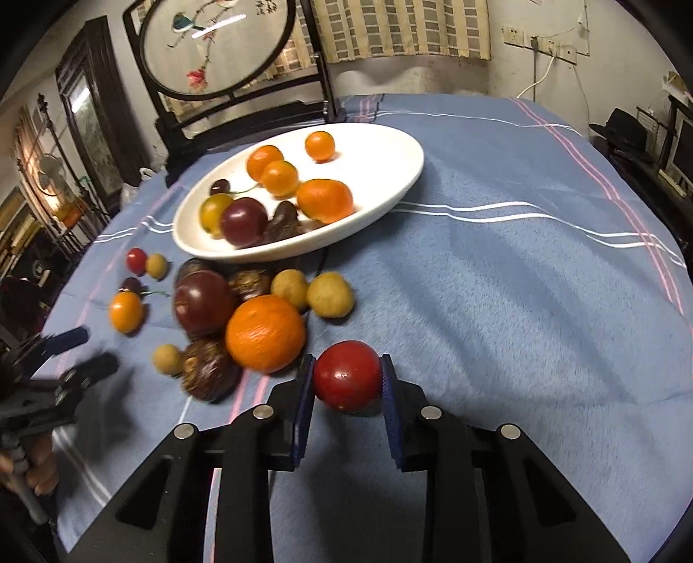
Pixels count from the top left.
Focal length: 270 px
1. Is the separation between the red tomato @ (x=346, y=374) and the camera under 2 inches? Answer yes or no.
no
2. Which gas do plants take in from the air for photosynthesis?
Carbon dioxide
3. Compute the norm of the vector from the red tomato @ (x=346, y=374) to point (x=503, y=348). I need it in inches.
They're about 3.5 inches apart.
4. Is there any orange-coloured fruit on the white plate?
Yes, there is.
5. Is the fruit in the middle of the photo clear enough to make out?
Yes, the fruit in the middle is lit well enough and clear enough to make out.
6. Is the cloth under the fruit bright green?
No, it's blue.
